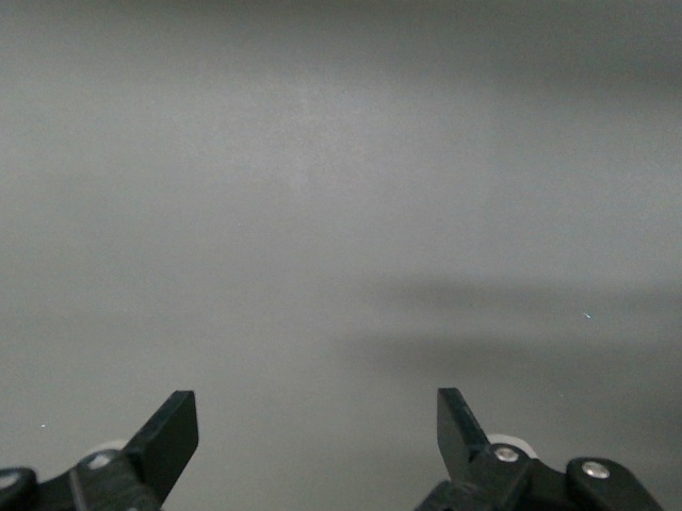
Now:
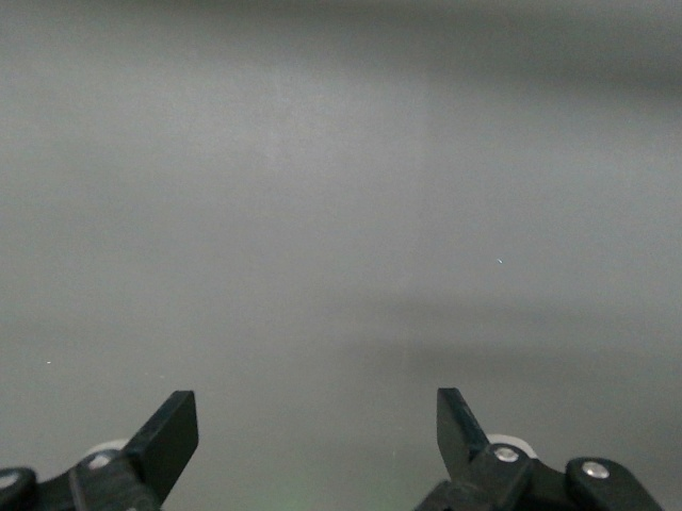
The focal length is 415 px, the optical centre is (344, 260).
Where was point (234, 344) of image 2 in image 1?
[254, 410]
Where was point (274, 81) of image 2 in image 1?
[300, 95]
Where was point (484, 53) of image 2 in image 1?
[569, 51]
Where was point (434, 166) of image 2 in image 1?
[502, 197]
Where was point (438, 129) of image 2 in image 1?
[508, 150]
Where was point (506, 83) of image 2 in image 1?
[599, 89]
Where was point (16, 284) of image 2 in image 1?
[6, 336]
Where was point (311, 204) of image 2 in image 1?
[346, 245]
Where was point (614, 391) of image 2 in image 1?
out of view
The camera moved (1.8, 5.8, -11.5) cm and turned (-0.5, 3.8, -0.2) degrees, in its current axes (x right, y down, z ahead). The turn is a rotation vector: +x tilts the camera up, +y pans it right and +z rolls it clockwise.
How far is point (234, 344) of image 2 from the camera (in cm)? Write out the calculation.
Same point in image 1: (254, 410)
Lens distortion: small
Corrected for the turn = (254, 410) rotated by (0.5, -3.8, 0.2) degrees = (225, 408)
Parallax in y = 408 - 344 = 64 px
Pixels from centre = 408 - 260 = 148 px
Depth = (focal length * move down - pixels from centre * move ahead) / parallax = (415 * 5.8 - 148 * (-11.5)) / 64 = (2407 - (-1702)) / 64 = 4109 / 64 = 64.2 cm
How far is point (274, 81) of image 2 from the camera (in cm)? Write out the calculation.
Same point in image 1: (300, 95)
Lens distortion: small
Corrected for the turn = (300, 95) rotated by (0.5, -3.8, 0.2) degrees = (272, 89)
Parallax in y = 89 - 81 = 8 px, too small to triangulate
Depth by eye ~ 57.1 cm
